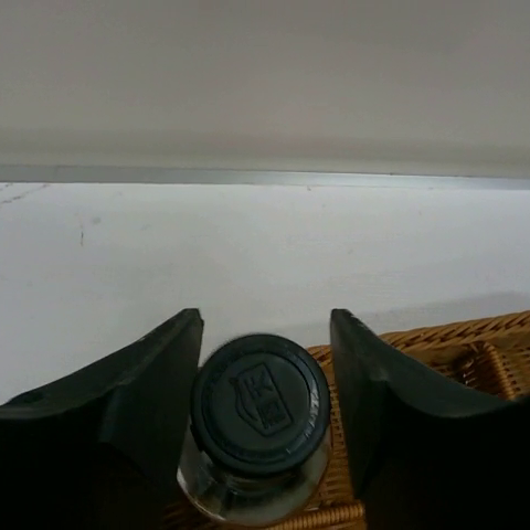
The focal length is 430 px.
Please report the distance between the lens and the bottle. Approximately 9.4cm
